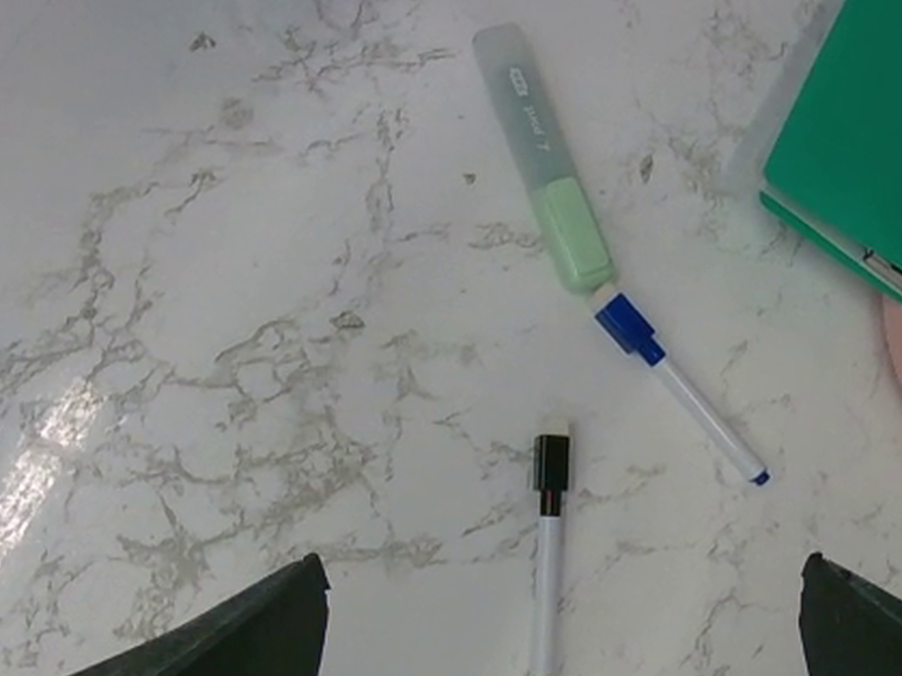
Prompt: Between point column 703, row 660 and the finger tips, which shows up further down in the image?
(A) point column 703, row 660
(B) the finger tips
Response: A

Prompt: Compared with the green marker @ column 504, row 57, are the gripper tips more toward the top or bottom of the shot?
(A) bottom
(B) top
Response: A

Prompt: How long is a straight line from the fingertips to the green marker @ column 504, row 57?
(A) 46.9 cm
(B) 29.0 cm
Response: B

